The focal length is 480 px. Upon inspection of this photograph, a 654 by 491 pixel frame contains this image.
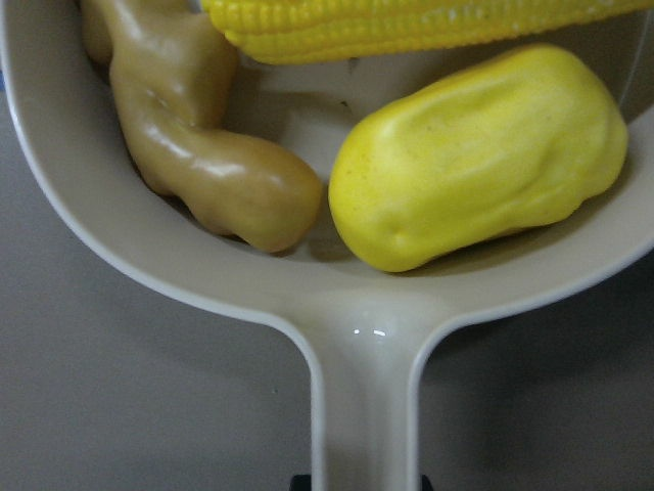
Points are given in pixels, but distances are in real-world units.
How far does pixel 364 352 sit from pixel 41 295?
0.147 m

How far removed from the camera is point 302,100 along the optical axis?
18.6 centimetres

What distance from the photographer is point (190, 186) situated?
0.526 ft

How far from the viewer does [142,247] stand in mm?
147

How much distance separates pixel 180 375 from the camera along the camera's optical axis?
194mm

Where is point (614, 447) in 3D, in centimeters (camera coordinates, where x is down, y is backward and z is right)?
(7.4, -17.5, 10.6)

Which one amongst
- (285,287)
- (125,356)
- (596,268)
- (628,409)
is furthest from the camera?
(125,356)

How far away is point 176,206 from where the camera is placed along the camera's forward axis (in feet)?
0.579

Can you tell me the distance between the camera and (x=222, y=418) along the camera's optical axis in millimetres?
192

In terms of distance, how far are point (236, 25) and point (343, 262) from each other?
85 mm

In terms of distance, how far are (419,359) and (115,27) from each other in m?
0.146

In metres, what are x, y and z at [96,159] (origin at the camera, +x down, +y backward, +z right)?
(-0.031, -0.164, -0.080)

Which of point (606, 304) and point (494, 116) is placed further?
point (606, 304)

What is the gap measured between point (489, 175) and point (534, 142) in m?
0.015

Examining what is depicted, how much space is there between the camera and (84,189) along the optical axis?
151mm

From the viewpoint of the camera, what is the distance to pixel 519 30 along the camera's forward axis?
0.137m

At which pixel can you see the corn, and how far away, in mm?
[409,26], 138 mm

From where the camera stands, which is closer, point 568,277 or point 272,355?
point 568,277
